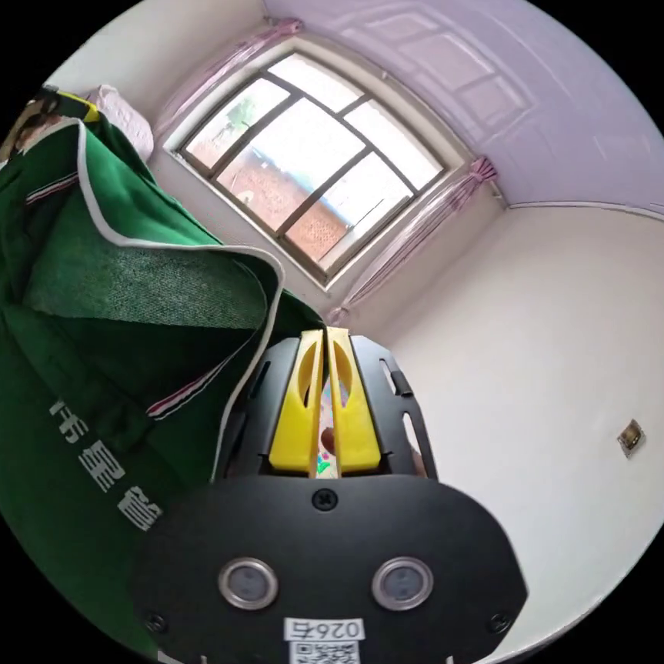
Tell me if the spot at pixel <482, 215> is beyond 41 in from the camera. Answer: Yes
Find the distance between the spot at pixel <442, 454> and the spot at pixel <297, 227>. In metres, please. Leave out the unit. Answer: 2.051
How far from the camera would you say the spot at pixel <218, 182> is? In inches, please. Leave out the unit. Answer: 63.6
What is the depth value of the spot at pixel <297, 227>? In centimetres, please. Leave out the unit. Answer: 189.3
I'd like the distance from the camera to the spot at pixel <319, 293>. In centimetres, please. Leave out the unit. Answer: 193.3
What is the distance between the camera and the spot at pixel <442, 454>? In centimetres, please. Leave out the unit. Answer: 84.5
